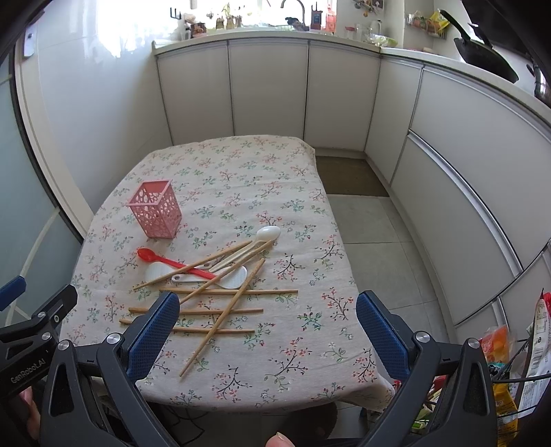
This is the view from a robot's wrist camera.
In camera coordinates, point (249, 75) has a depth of 867 mm.
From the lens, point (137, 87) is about 667 mm away.
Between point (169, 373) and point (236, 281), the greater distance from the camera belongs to point (236, 281).
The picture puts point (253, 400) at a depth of 223 mm.
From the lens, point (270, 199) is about 489 mm away.
